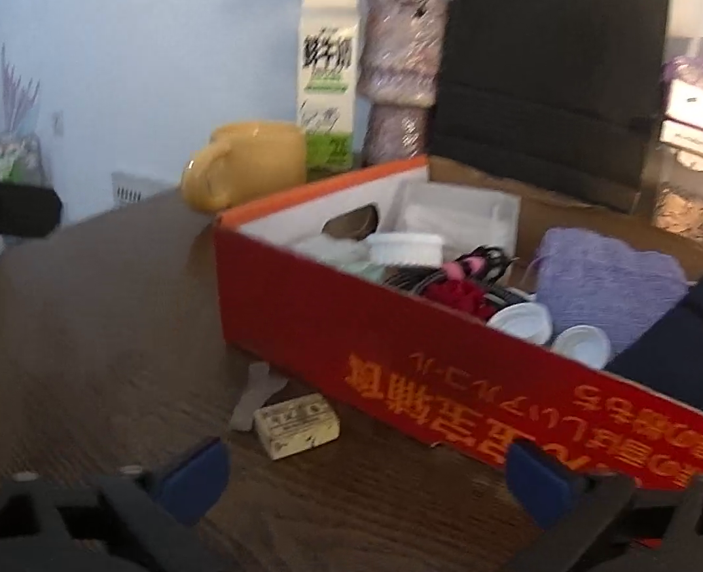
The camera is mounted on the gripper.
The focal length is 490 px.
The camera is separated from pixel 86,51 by 114.4 centimetres.
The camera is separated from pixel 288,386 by 23.2 centimetres.
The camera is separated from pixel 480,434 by 18.0 centimetres.
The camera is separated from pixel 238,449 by 19.6 centimetres.
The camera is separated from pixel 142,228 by 42.1 centimetres.
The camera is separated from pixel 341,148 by 61.5 centimetres.
